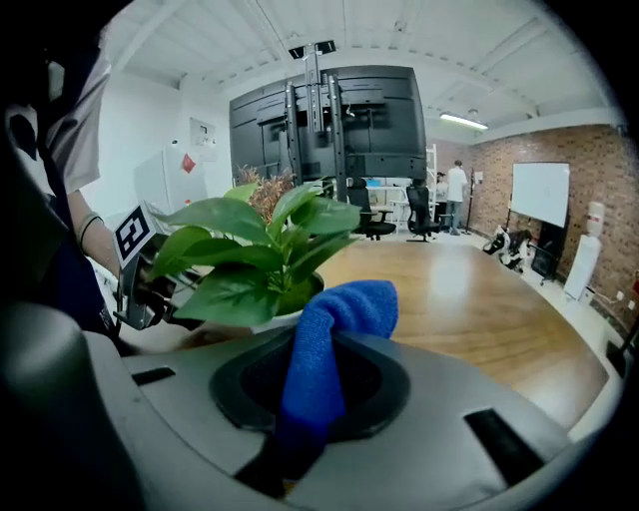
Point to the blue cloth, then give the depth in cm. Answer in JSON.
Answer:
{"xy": [314, 361], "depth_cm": 7.7}

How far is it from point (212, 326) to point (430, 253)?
1.865 feet

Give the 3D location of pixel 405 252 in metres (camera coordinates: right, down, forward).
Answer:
(0.267, -0.010, 0.419)

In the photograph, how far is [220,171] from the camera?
1809 millimetres

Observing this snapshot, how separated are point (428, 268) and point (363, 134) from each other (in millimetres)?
695

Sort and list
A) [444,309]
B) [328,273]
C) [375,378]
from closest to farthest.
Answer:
[375,378] → [444,309] → [328,273]

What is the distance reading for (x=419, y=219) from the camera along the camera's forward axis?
1.883m

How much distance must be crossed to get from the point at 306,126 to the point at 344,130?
198 mm

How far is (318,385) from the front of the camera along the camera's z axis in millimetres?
69

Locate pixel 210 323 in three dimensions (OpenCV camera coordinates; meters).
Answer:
(-0.182, 0.116, 0.210)

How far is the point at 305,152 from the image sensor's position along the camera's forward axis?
2.241 ft

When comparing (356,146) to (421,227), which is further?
(421,227)

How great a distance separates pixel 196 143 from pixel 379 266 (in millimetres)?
2376

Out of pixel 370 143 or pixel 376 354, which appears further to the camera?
pixel 370 143

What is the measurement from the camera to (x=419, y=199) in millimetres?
1812

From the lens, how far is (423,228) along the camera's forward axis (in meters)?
1.881

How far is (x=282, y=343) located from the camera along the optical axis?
0.259ft

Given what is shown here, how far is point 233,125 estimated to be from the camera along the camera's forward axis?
0.732 metres
